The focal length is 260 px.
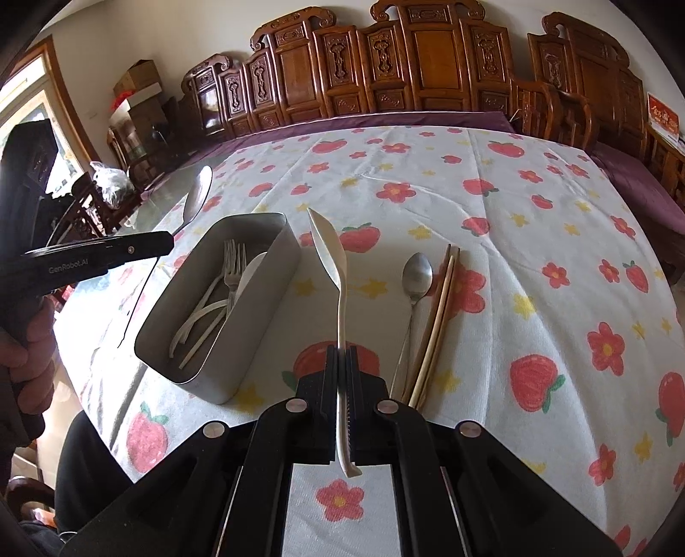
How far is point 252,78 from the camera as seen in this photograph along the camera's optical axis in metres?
1.098

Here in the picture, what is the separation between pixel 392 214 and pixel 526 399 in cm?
25.8

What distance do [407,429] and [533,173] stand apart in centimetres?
46.8

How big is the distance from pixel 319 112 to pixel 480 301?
4.349 ft

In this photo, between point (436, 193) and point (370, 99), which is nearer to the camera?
point (436, 193)

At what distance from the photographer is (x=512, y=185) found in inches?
12.37

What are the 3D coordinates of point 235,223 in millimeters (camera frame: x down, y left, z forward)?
(-85, 137, 316)

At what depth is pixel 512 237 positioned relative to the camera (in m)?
0.255

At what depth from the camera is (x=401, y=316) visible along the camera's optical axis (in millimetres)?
230

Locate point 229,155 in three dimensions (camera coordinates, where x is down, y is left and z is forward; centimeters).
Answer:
(-43.2, 36.2, 72.1)

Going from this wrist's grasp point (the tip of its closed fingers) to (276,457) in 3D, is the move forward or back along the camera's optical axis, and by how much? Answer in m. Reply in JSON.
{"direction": "back", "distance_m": 0.072}

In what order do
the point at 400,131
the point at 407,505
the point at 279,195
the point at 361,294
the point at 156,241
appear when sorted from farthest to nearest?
the point at 400,131 → the point at 279,195 → the point at 361,294 → the point at 156,241 → the point at 407,505

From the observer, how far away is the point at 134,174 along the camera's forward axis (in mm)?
1216

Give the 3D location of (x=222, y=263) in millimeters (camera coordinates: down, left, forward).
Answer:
(-35, 160, 331)

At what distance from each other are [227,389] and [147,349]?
0.115 metres

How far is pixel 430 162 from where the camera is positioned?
0.394 metres

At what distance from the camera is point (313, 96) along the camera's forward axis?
1.090 m

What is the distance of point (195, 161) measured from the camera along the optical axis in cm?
129.6

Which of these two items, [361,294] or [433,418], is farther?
[361,294]

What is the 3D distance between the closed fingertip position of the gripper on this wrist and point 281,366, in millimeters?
115

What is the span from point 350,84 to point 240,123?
0.747m

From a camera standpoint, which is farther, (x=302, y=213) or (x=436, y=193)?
(x=302, y=213)

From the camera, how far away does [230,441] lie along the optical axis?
65mm

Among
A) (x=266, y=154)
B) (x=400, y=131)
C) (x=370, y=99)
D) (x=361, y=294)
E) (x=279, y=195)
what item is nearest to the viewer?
(x=361, y=294)

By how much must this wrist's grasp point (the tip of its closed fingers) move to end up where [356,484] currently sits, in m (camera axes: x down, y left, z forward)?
(0.102, -0.010, 0.020)

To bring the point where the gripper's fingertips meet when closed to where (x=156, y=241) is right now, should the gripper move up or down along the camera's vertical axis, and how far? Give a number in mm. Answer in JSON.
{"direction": "up", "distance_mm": 71}

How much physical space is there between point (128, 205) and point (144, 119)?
65.9cm
